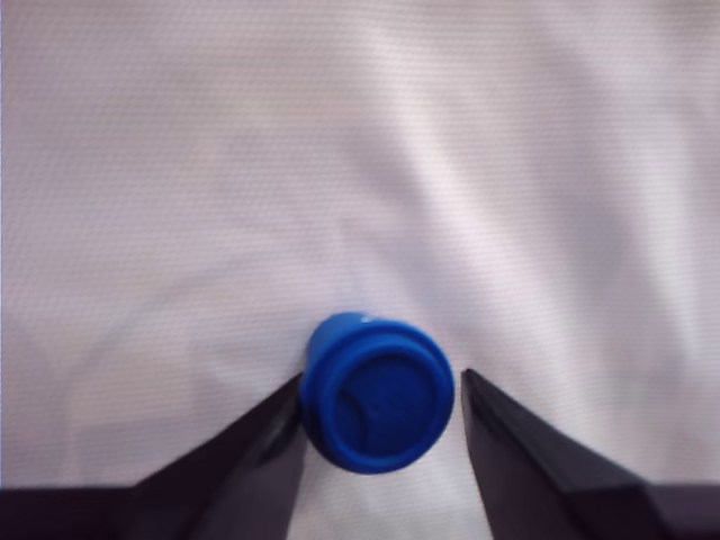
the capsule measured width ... 3.5 centimeters
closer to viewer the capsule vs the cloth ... the capsule
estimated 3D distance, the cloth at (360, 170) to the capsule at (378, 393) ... 6.7 centimeters
